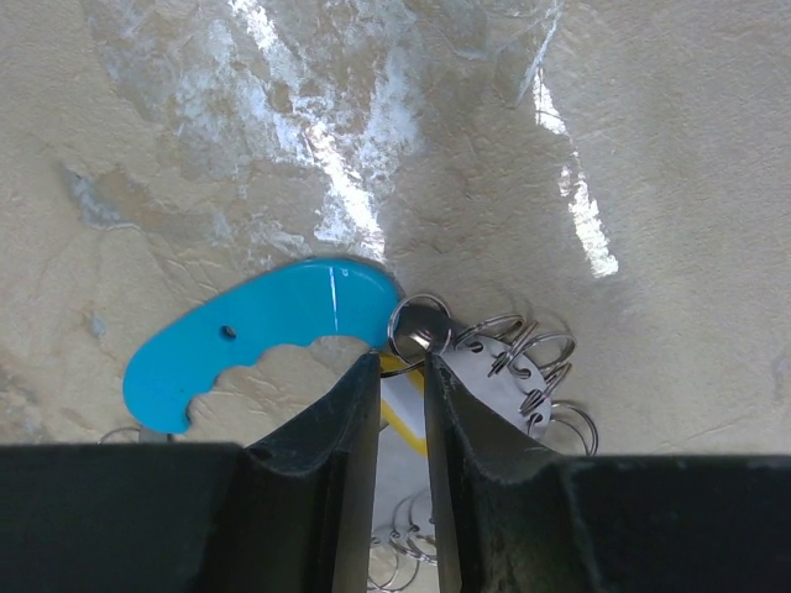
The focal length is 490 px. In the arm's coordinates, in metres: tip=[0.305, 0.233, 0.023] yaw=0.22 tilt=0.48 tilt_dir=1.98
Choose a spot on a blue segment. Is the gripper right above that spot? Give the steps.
Blue segment: at (312, 299)
Going straight down, the gripper lands at: (401, 357)
Offset right in the image ≈ -0.030 m
Offset up in the image ≈ 0.015 m
Image right, in the arm's axes = (cos(yaw), sin(yaw)) = (cos(0.22), sin(0.22)) = (0.976, 0.218)
Image up, in the arm's axes = (-sin(yaw), cos(yaw)) = (-0.218, 0.976)
Move = offset right · image right + offset up · image up = -0.030 · (0.976, 0.218) + 0.015 · (-0.218, 0.976) = (-0.033, 0.008) m
Goal = tip + move = (0.305, 0.233) + (-0.033, 0.008) = (0.272, 0.241) m
Distance to move = √((-0.033)² + 0.008²) = 0.034 m
Lined up (within 0.02 m)? 0.034 ≥ 0.02, so no
